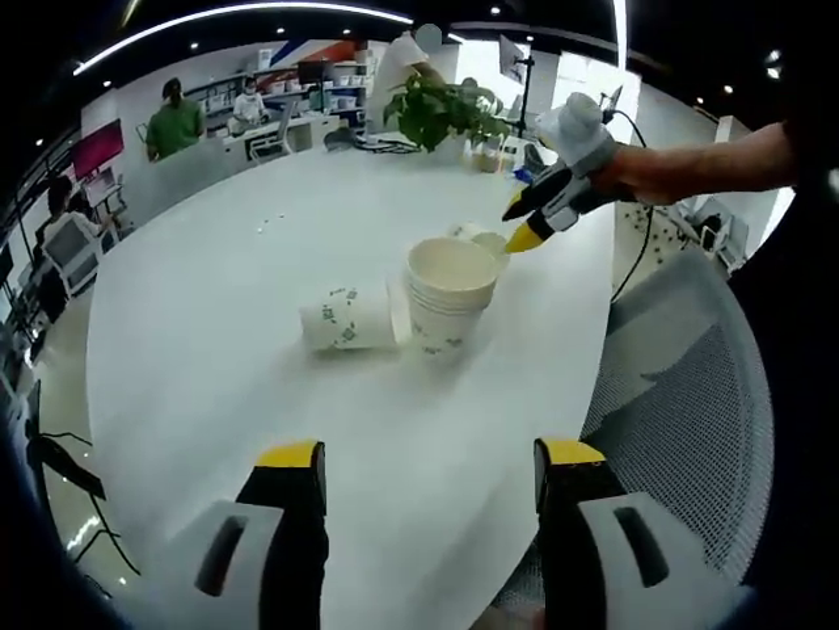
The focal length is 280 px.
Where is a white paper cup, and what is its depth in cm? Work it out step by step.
Pixel: (350, 320)
Endpoints: (343, 288), (350, 348)
Apparent span = √((350 - 343)² + (348 - 288)²) = 60 px
Real span ≈ 5.6 cm
Distance from the camera = focal length × real span / apparent span = 280 × 5.6 / 60 = 26.1 cm
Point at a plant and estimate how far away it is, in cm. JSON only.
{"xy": [433, 110], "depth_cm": 62.4}
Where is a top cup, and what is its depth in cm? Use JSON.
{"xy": [452, 272], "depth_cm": 24.2}
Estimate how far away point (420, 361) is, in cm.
27.3
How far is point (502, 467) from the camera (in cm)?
20.1
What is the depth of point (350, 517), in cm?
16.3
